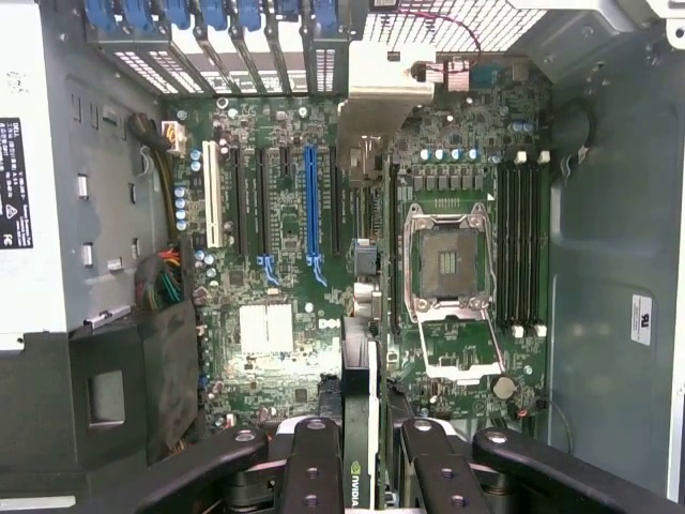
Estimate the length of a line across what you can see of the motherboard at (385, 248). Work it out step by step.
Real size ≈ 30.3 cm
Edge pixels: (195, 261), (546, 238)
Apparent size = √((546 − 195)² + (261 − 238)²) = 352 px
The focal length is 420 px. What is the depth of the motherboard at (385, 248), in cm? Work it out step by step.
Depth = focal length × real size ÷ apparent size = 420 × 30.3 ÷ 352 = 36.2 cm
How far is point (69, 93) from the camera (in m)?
0.22
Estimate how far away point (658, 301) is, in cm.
24.9
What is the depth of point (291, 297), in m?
0.36
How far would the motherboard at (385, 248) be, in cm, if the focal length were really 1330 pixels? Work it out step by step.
Depth = focal length × real size ÷ apparent size = 1330 × 30.3 ÷ 352 = 114.5 cm
